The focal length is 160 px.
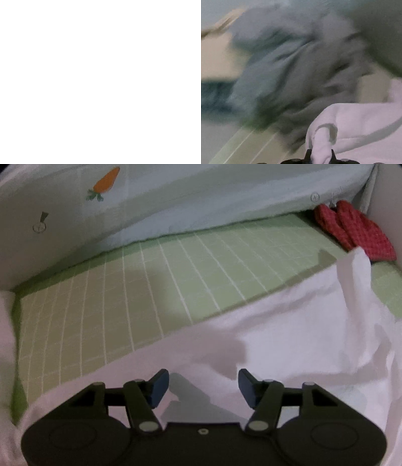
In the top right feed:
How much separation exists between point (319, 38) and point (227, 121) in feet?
0.71

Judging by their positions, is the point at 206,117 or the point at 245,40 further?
the point at 206,117

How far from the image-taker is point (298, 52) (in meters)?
0.21

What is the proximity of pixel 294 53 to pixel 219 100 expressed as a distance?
0.502ft

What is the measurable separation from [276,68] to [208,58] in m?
0.13

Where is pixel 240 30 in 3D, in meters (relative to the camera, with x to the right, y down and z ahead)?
(-0.086, -0.074, 0.202)

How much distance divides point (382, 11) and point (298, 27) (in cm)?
24.4

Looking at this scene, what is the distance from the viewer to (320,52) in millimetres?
225

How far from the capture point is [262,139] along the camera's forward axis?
0.806 ft

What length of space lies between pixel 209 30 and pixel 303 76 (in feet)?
0.68

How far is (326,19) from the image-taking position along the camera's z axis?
0.26 meters

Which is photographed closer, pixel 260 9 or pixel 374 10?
pixel 260 9

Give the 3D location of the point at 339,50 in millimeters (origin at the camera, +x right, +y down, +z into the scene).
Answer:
(56, -48, 234)

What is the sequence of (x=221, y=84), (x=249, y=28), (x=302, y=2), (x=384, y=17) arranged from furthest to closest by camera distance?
(x=302, y=2) > (x=384, y=17) > (x=221, y=84) > (x=249, y=28)

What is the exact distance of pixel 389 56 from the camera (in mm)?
397

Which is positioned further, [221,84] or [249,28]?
[221,84]

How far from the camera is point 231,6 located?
40.6 centimetres

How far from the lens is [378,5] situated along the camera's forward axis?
1.062 feet

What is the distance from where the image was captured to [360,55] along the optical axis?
0.28m

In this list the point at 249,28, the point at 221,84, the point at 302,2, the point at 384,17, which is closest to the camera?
the point at 249,28

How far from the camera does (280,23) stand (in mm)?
207

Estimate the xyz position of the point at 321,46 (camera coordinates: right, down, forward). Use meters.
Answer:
(0.028, -0.051, 0.228)

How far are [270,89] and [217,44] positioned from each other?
12.7 centimetres
